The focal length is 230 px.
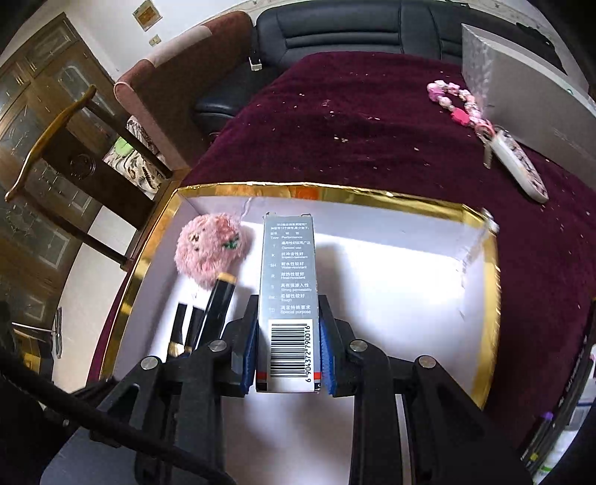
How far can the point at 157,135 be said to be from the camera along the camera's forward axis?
932mm

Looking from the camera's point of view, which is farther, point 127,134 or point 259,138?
point 127,134

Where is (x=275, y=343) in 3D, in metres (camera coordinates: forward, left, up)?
(0.093, 0.005, -0.042)

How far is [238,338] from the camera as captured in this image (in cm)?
8.5

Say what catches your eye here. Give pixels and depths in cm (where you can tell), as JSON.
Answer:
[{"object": "white tag", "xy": [519, 166]}, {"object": "silver flat box", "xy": [522, 75]}, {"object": "grey barcode box", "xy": [288, 283], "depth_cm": 10.8}, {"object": "wooden chair", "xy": [75, 149]}, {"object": "pink fluffy pompom", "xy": [209, 250], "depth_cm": 15.4}, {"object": "gold band", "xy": [176, 349]}]

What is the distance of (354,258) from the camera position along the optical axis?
146 mm

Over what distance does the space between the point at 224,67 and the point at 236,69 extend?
7.4 centimetres

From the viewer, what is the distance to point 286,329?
96 mm

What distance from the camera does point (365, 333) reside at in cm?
12.3

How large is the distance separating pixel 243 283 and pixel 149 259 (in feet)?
0.266

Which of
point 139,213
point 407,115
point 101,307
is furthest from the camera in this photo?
point 101,307

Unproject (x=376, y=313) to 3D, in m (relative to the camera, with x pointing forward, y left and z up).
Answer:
(0.127, -0.054, -0.041)

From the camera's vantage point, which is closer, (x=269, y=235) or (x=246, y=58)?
(x=269, y=235)

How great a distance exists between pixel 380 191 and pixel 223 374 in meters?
0.119

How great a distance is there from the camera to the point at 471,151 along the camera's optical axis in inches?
5.98

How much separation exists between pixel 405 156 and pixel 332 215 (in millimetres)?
100

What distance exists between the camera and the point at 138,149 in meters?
0.640

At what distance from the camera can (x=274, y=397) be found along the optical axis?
121 millimetres
